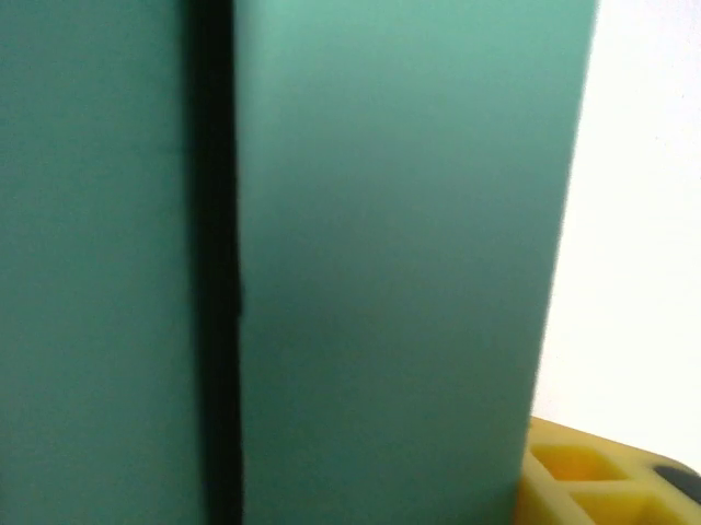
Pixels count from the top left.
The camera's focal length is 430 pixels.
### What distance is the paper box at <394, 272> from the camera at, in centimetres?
Its depth is about 5.0 centimetres.

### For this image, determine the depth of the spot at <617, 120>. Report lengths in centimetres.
18.4 centimetres from the camera.

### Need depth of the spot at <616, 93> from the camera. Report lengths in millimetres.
About 186 millimetres.

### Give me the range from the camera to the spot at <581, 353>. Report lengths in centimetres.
Maybe 17.4 centimetres.

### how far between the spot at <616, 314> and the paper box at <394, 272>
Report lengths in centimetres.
Estimated: 15.9 centimetres.

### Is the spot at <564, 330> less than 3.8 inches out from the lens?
no

